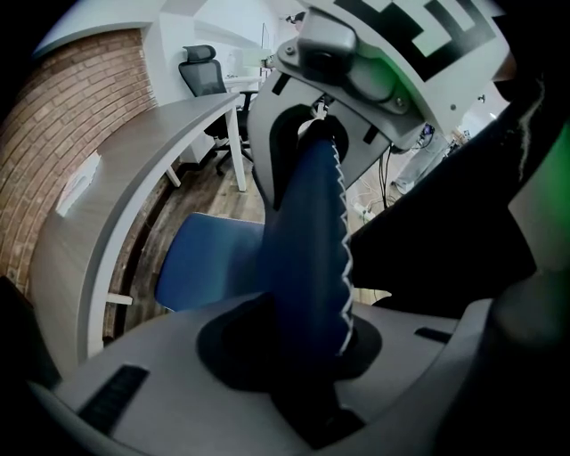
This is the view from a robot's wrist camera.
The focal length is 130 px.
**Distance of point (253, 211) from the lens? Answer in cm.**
Estimated at 102.4 centimeters.

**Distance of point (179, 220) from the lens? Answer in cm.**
Estimated at 92.0 centimeters.

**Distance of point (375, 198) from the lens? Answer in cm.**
Estimated at 124.3 centimeters.

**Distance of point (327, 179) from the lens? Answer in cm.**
Estimated at 9.3 centimeters.

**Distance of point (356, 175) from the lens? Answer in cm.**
Estimated at 9.0 centimeters.

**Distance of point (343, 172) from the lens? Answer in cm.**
Estimated at 9.1 centimeters.

